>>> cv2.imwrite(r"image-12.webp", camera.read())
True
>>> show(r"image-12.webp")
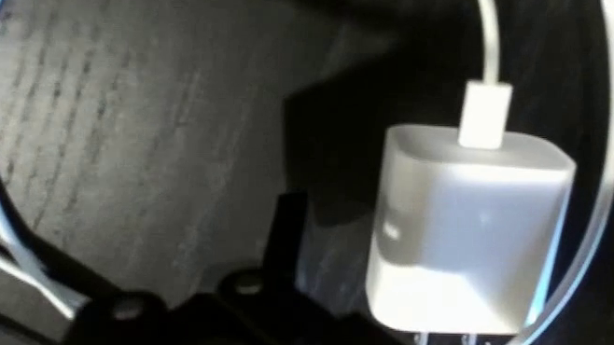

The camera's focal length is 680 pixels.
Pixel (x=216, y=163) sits 6.8 in from the camera.
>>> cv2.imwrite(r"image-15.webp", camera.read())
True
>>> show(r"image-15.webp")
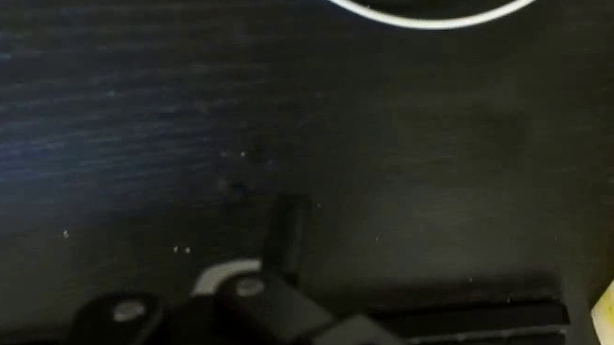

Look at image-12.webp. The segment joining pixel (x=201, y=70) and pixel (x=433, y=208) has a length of 2.5 in.
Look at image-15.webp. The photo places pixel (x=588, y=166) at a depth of 12.1 in.
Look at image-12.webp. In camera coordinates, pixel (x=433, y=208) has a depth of 5.7 in.
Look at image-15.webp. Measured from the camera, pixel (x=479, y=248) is 13.5 in away.
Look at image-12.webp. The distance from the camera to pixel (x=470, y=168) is 5.7 in.
